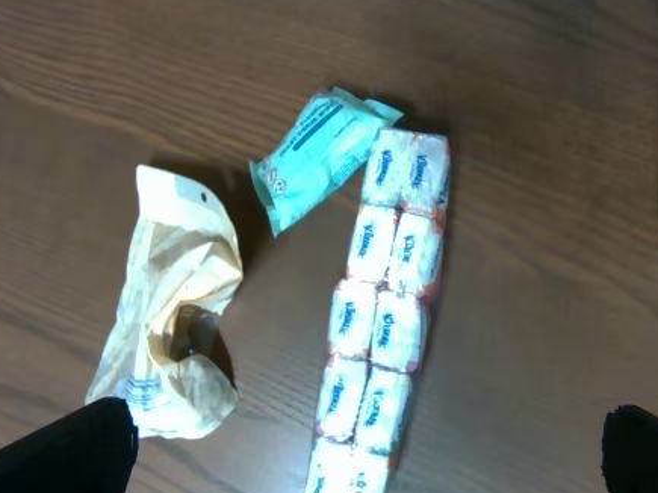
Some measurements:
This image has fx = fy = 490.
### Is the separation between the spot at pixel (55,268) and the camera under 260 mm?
No

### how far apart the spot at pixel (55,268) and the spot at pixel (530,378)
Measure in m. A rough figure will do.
0.42 m

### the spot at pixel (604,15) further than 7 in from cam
Yes

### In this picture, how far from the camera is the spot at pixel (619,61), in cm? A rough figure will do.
38 cm

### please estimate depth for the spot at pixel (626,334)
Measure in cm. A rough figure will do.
36 cm

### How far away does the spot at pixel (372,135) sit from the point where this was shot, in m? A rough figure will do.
0.36 m

